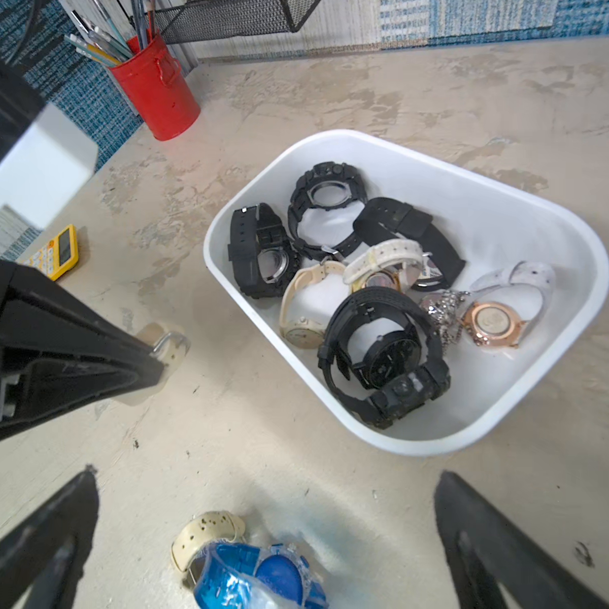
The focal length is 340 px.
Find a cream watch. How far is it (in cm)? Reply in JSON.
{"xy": [390, 265], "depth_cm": 23.9}
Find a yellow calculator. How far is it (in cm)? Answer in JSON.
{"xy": [58, 255], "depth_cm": 48.7}
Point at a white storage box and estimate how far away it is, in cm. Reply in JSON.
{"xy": [501, 225], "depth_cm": 22.3}
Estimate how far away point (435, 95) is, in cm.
37.8
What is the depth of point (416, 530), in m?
0.198
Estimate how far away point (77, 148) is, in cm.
11.0
